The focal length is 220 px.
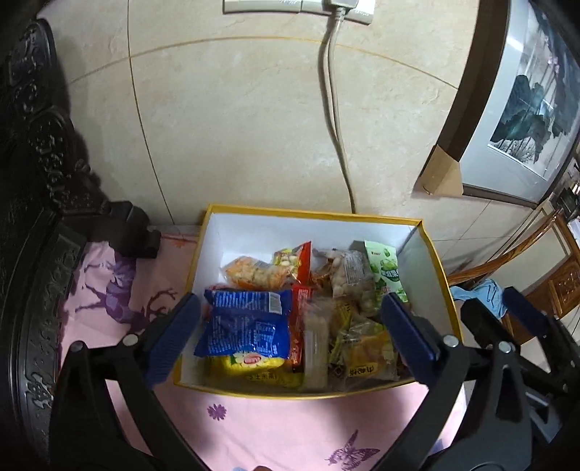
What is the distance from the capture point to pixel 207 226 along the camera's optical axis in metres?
0.276

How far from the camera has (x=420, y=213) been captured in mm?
454

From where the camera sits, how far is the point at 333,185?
14.79 inches

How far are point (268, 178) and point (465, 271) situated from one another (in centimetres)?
66.8

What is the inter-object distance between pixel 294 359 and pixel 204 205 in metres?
0.297

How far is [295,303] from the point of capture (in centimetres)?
27.2

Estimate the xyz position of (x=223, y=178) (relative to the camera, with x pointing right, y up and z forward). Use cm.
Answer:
(-10.6, 8.5, 34.3)

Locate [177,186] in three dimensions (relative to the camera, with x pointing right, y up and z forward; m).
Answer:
(-0.192, 0.076, 0.344)

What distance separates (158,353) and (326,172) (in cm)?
34.0

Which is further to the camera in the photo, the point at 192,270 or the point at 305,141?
the point at 305,141

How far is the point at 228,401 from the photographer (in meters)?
0.228

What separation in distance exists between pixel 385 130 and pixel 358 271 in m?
0.215

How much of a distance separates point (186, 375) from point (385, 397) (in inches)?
10.92

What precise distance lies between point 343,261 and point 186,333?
261 mm

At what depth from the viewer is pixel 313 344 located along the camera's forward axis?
245 millimetres

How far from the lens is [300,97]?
0.251 m

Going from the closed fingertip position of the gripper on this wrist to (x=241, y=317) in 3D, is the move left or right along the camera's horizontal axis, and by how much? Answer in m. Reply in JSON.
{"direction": "left", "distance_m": 0.052}

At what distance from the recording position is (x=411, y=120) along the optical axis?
27.5 cm

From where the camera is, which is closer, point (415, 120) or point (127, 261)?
point (415, 120)

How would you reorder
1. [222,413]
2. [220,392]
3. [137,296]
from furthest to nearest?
[137,296] → [222,413] → [220,392]

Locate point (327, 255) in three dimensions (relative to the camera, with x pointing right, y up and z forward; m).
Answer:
(0.064, -0.042, 0.370)

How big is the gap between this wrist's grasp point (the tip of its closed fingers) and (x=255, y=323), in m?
0.119

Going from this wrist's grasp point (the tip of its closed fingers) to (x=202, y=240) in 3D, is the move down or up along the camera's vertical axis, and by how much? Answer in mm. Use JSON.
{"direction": "up", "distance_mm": 23}

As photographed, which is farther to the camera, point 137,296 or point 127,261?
point 127,261

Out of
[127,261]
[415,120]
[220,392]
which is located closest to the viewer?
[220,392]

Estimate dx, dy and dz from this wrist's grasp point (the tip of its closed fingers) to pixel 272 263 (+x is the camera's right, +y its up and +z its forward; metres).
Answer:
(-0.028, -0.020, 0.237)
